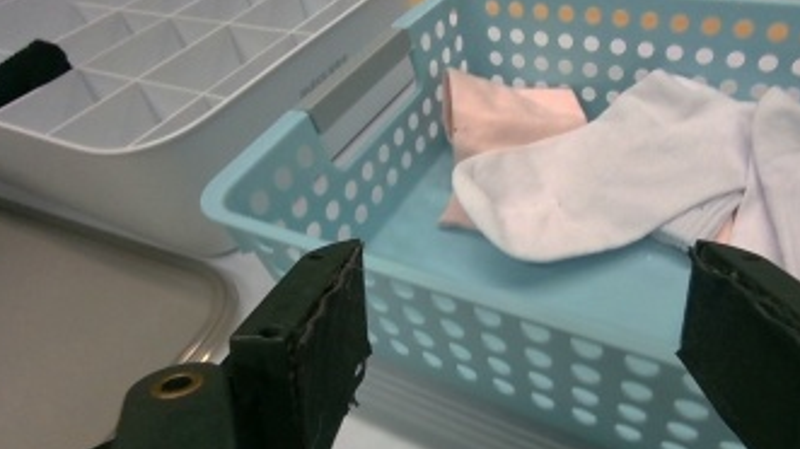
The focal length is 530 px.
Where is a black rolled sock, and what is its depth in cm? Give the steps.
Location: (18, 71)
Edge pixels: (5, 60), (23, 94)
Apparent size = √((23 − 5)² + (94 − 60)²) = 38 px
Actual size ≈ 2.5 cm
Depth = focal length × actual size ÷ apparent size = 530 × 2.5 ÷ 38 = 34.9 cm
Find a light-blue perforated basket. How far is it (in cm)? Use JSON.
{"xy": [549, 351], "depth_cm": 15.3}
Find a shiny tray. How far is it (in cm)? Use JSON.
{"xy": [90, 302], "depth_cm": 27.2}
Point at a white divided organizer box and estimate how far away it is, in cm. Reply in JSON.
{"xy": [151, 97], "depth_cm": 32.9}
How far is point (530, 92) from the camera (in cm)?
31.6
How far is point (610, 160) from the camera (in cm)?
26.3
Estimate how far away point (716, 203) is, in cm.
24.0
